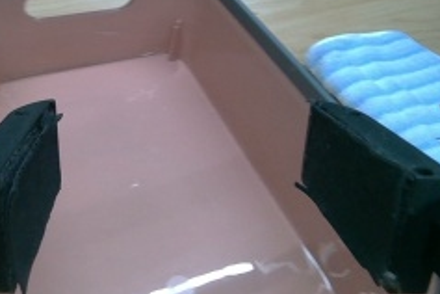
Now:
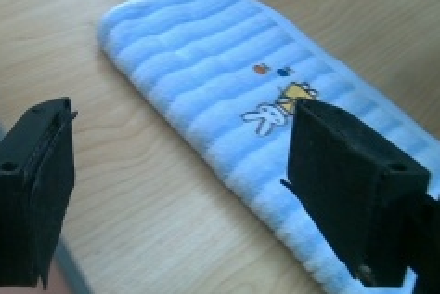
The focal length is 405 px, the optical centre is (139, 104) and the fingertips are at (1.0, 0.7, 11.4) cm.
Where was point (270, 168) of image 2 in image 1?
out of view
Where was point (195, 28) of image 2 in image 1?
[388, 67]
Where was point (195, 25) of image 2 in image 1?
[388, 64]
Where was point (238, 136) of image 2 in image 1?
[438, 153]
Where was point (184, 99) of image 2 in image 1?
[389, 118]
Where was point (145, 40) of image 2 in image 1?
[350, 68]
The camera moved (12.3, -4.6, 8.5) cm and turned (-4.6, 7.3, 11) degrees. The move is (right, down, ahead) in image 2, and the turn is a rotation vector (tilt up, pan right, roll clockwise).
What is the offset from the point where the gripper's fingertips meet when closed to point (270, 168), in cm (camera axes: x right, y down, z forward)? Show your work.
In image 1: out of view, so can't triangulate
Depth: about 22.0 cm
Right of the camera = (x - centre x) * depth / focal length = (270 - 139) * 22.0 / 405 = 7.1 cm
Down from the camera = (y - centre y) * depth / focal length = (168 - 104) * 22.0 / 405 = 3.5 cm
Offset = (right, down, depth) - fingertips = (7.1, 3.5, 22.0) - (1.0, 0.7, 11.4) = (6.1, 2.8, 10.6) cm
Between the fingers? no
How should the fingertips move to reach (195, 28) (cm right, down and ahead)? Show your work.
In image 1: (388, 67)
Lens distortion: small
Without the rotation = (388, 67) rotated by (4.6, -7.3, -11) degrees = (311, -2)
Disparity in x = 311 - 195 = 116 px
Pixels from centre = 311 - 139 = 172 px
Depth = (focal length * move right - pixels from centre * move ahead) / disparity = (405 * 12.3 - 172 * 8.5) / 116 = (4981.5 - 1462) / 116 = 3519.5 / 116 = 30.3 cm
Right of the camera = (x - centre x) * depth / focal length = (195 - 139) * 30.3 / 405 = 4.2 cm
Down from the camera = (y - centre y) * depth / focal length = (28 - 104) * 30.3 / 405 = -5.7 cm
Offset = (right, down, depth) - fingertips = (4.2, -5.7, 30.3) - (1.0, 0.7, 11.4) = (3.2, -6.4, 18.9) cm
Between the fingers? no
